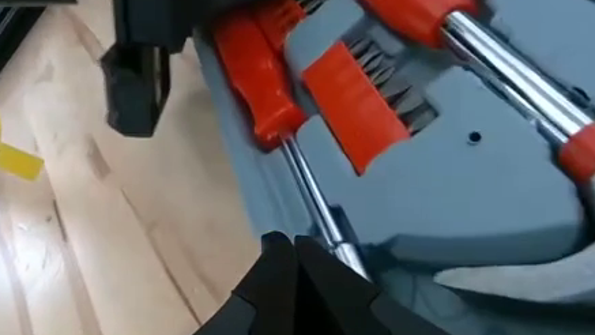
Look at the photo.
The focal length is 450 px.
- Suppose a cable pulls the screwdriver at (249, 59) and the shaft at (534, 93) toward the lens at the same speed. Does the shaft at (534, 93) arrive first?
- yes
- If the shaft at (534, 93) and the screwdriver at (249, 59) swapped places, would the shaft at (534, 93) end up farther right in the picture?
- no
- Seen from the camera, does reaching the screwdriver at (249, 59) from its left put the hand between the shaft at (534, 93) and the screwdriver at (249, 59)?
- no
